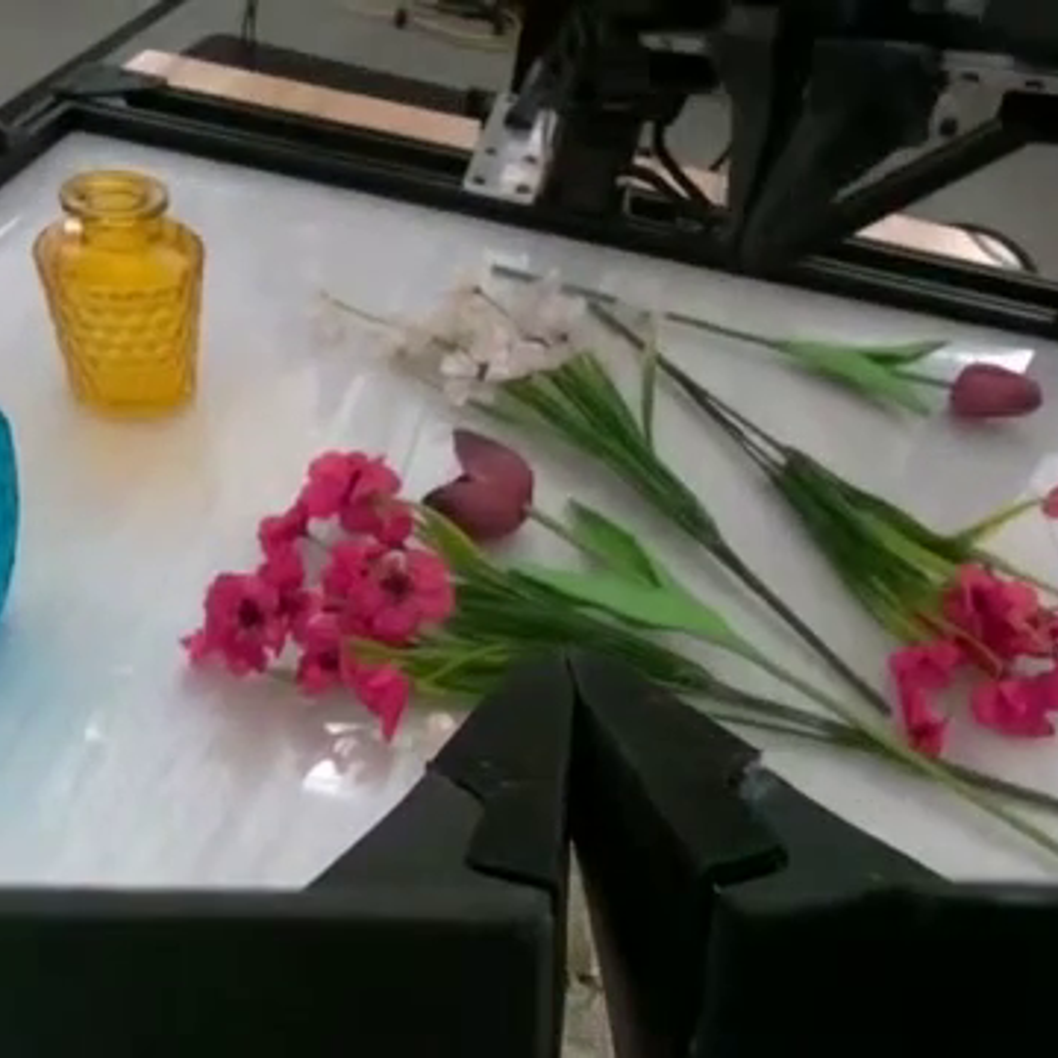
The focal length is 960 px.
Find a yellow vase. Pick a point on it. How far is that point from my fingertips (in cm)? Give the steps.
Where the fingertips would meet: pixel (557, 705), depth ≈ 11.0 cm
Yellow vase: pixel (119, 254), depth ≈ 42.6 cm
Forward = object depth - fingertip depth = 42.6 - 11.0 = 31.6 cm
Right of the fingertips ≈ -16.7 cm
Down from the fingertips ≈ -14.7 cm
Total distance = sqrt(forward^2 + right^2 + down^2) = sqrt(31.6^2 + (-16.7)^2 + (-14.7)^2) = 38.6 cm
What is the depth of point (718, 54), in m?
0.356
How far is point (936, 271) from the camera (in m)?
0.719
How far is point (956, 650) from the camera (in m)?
0.407
